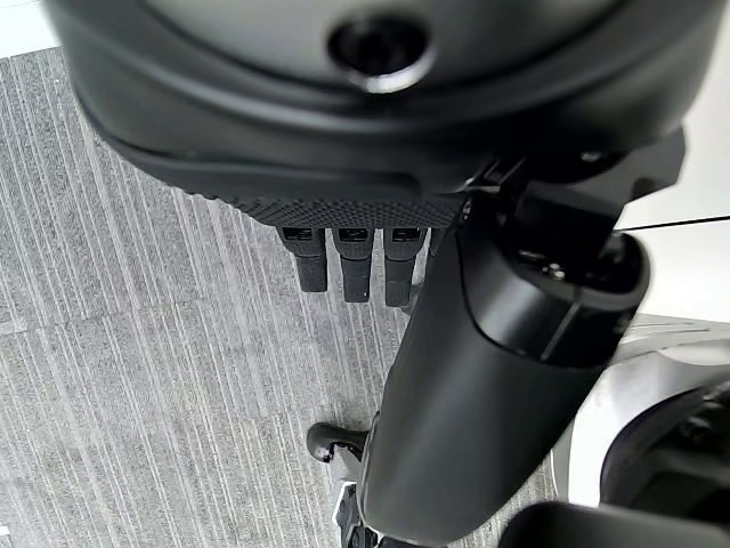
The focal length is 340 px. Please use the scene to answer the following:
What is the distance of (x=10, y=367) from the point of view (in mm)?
575

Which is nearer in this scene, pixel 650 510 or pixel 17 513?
pixel 650 510

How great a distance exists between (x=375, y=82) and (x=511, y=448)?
3.09 inches

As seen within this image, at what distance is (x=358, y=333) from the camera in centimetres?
59.8

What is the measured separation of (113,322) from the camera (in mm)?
568

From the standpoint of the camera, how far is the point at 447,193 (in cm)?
6.8

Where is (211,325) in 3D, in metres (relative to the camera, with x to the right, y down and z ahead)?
(-0.285, 0.064, 0.581)

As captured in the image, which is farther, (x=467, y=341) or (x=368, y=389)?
(x=368, y=389)

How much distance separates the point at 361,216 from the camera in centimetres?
8.1

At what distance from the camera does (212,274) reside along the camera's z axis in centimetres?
56.4

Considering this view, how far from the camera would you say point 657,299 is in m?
0.45

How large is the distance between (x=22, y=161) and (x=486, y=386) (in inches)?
30.07

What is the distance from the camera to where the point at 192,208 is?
54.6 cm

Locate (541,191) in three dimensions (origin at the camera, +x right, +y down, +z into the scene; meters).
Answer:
(0.028, -0.017, 0.060)

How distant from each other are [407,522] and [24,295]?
2.439 ft

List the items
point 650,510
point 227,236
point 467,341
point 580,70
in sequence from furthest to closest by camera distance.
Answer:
point 227,236, point 650,510, point 467,341, point 580,70

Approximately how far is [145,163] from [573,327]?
0.08 meters

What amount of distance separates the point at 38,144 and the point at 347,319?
1.794 feet

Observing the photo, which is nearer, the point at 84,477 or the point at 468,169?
the point at 468,169

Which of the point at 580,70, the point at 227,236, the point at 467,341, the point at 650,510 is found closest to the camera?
the point at 580,70

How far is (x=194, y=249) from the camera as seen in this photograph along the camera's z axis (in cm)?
55.6

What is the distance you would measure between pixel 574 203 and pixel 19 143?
0.78m

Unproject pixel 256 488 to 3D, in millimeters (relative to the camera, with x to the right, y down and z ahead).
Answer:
(-233, 372, 643)
